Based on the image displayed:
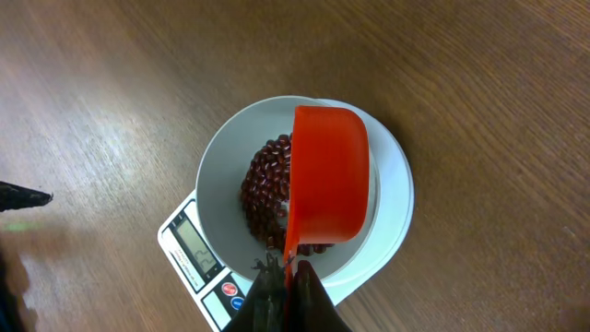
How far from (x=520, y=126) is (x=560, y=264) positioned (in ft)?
0.338

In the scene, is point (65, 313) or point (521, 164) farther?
point (65, 313)

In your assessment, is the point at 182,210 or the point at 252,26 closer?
the point at 182,210

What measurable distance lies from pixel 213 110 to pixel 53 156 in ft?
0.745

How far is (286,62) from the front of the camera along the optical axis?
295 mm

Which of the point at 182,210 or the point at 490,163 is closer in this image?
the point at 490,163

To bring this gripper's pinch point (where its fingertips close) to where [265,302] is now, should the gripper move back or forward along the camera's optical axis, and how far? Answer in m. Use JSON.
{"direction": "back", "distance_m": 0.030}

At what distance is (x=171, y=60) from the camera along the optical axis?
337 millimetres

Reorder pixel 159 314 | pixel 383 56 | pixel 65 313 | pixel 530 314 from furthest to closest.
pixel 65 313 > pixel 159 314 > pixel 383 56 > pixel 530 314

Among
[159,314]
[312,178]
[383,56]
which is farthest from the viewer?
[159,314]

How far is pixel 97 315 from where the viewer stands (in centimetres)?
31.3

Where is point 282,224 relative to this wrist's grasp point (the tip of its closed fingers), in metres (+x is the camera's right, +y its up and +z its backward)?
(-0.007, -0.009, -0.127)

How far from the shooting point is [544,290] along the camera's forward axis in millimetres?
210

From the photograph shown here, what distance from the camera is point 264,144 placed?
238 millimetres

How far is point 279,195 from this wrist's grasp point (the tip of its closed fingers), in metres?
0.129

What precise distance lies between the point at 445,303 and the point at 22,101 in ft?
1.793

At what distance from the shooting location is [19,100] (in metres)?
0.403

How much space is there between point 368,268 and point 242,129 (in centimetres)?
13.2

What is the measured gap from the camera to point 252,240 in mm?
226

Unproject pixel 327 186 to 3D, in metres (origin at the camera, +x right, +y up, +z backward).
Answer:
(0.012, -0.007, -0.104)

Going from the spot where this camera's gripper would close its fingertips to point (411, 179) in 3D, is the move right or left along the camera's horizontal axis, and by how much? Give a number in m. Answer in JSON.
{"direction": "right", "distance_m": 0.089}

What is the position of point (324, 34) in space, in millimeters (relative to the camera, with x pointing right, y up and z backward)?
(31, 126, -288)

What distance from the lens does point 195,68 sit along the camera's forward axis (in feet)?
1.066

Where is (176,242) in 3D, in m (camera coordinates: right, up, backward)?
(-0.109, -0.072, -0.280)

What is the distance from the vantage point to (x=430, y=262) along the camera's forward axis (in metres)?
0.233

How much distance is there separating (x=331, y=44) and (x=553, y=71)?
180 millimetres

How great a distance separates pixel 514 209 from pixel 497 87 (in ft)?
0.322
